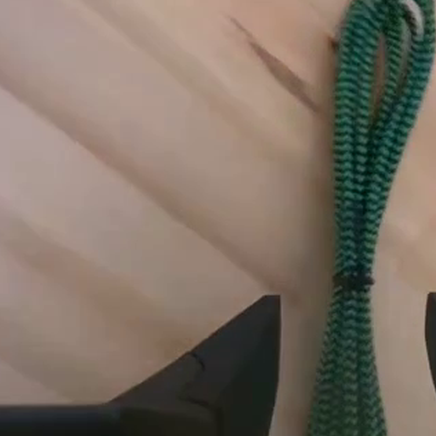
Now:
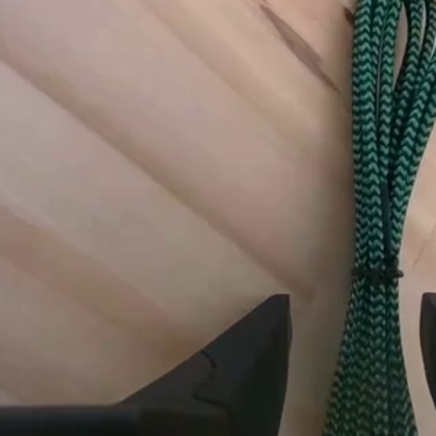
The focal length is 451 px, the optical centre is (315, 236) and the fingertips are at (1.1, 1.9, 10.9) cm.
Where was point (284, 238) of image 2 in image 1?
[271, 246]
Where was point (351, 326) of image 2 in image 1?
[329, 327]
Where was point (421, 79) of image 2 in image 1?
[395, 102]
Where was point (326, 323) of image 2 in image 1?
[311, 322]
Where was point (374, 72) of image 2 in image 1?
[352, 97]
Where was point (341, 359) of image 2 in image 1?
[321, 355]
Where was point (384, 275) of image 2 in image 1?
[355, 282]
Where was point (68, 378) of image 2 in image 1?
[86, 368]
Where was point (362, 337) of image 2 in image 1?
[337, 337]
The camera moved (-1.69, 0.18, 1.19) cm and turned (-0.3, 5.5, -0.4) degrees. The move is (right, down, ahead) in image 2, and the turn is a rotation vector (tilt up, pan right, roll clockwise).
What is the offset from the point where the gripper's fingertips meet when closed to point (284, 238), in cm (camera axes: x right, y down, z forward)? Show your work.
In image 1: (271, 246)
Lens distortion: small
With the camera's turn undone = (271, 246) rotated by (0.3, -5.5, 0.4) degrees = (227, 243)
Parallax in x = 227 - 284 = -57 px
Pixels from centre = 227 - 315 = -88 px
Depth = (focal length * move right - pixels from centre * move ahead) / parallax = (451 * (-1.69) - (-88) * 1.19) / (-57) = (-762.19 - (-104.72)) / (-57) = -657.47 / (-57) = 11.5 cm
Right of the camera = (x - centre x) * depth / focal length = (284 - 315) * 11.5 / 451 = -0.8 cm
Down from the camera = (y - centre y) * depth / focal length = (238 - 236) * 11.5 / 451 = 0.1 cm
Offset = (right, down, depth) - fingertips = (-0.8, 0.1, 11.5) - (1.1, 1.9, 10.9) = (-1.9, -1.8, 0.6) cm
Between the fingers? maybe
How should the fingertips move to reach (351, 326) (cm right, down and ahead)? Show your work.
In image 1: (329, 327)
Lens distortion: small
With the camera's turn undone = (329, 327) rotated by (0.3, -5.5, 0.4) degrees = (285, 325)
Parallax in x = 285 - 351 = -66 px
Pixels from centre = 285 - 315 = -30 px
Depth = (focal length * move right - pixels from centre * move ahead) / parallax = (451 * (-1.69) - (-30) * 1.19) / (-66) = (-762.19 - (-35.7)) / (-66) = -726.49 / (-66) = 11.0 cm
Right of the camera = (x - centre x) * depth / focal length = (351 - 315) * 11.0 / 451 = 0.9 cm
Down from the camera = (y - centre y) * depth / focal length = (326 - 236) * 11.0 / 451 = 2.2 cm
Offset = (right, down, depth) - fingertips = (0.9, 2.2, 11.0) - (1.1, 1.9, 10.9) = (-0.2, 0.3, 0.1) cm
Between the fingers? yes
